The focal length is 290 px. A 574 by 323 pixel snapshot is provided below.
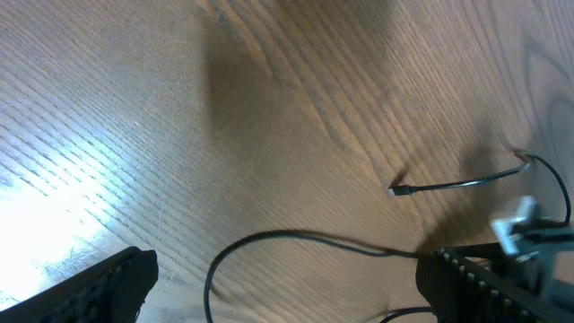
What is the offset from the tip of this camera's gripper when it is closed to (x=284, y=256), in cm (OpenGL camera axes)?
(-0.3, -5.8, -18.7)

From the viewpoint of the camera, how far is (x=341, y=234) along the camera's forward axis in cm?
30.1

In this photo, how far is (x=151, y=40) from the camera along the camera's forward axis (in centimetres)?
20.7

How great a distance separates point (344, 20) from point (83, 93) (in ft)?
0.698

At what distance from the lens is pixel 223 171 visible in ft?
0.802

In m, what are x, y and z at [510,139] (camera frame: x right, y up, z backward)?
(0.280, 0.028, -0.363)

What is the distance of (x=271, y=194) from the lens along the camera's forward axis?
0.264m

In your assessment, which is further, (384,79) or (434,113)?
(434,113)

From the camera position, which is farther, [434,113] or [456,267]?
[434,113]

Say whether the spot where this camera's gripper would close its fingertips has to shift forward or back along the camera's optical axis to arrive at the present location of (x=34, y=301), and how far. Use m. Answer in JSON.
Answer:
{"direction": "back", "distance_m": 0.035}

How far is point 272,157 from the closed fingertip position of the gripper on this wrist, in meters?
0.167

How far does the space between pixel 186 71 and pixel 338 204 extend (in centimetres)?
18.3

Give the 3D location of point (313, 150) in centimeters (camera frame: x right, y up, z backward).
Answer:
(2.3, 1.1, -27.0)

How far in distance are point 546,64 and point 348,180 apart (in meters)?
0.303

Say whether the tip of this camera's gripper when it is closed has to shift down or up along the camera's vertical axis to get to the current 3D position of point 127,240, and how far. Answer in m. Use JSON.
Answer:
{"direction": "down", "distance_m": 0.029}

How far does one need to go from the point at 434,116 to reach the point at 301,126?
15.5 cm

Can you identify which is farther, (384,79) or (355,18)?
(384,79)

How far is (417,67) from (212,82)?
0.664 feet

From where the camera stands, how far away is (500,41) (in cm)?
32.4

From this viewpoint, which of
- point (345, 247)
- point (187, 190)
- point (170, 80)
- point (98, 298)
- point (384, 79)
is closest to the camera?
point (98, 298)

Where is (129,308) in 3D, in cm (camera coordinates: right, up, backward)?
(-4.8, -4.4, -8.7)

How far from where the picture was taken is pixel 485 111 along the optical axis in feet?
1.109

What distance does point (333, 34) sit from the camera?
25.3 cm

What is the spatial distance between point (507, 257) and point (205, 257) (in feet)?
0.935

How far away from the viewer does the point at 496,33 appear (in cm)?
31.9

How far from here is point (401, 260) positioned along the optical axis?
34.0cm

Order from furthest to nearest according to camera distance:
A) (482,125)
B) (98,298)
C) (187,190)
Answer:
(482,125) > (187,190) > (98,298)
